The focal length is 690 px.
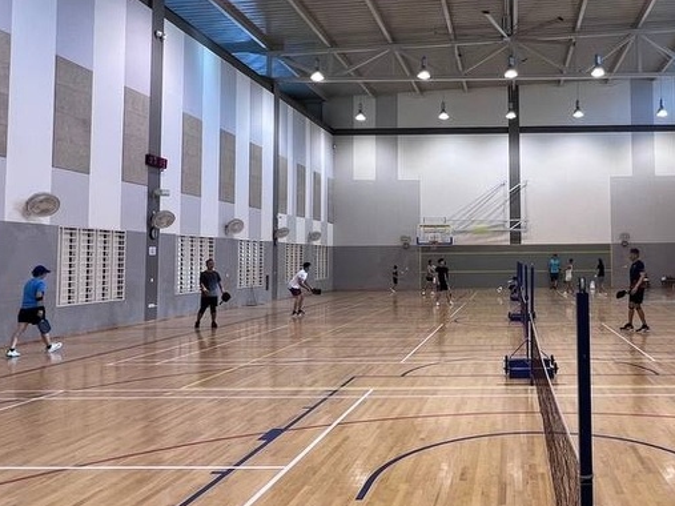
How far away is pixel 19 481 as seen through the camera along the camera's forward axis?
6.38 m

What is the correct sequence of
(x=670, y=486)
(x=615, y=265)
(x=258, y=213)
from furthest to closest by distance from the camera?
(x=615, y=265) → (x=258, y=213) → (x=670, y=486)

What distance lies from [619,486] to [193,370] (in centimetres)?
818

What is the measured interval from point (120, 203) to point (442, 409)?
42.9 feet

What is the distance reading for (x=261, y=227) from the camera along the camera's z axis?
92.6ft

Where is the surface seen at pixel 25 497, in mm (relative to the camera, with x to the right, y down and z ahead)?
(-2200, 1810, 5944)

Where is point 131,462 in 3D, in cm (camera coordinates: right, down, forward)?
(-168, 182, 671)

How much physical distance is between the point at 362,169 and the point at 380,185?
4.07 ft

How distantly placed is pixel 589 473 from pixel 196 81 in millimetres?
22027

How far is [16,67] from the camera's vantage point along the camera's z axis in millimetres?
15524

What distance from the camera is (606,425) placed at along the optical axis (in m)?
6.94

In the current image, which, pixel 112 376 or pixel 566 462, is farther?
pixel 112 376

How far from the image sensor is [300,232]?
105ft

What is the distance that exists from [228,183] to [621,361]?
667 inches

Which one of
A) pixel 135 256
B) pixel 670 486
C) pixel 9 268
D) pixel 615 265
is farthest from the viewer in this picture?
pixel 615 265

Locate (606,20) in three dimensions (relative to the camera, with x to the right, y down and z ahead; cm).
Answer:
(995, -866, 2357)

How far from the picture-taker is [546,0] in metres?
21.9

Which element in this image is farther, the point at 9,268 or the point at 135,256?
the point at 135,256

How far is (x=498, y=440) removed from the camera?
6642 mm

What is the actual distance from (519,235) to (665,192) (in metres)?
8.01

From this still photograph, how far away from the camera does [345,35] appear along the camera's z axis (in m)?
26.1

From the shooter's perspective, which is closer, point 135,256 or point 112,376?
point 112,376

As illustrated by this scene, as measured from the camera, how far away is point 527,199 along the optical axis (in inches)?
1374
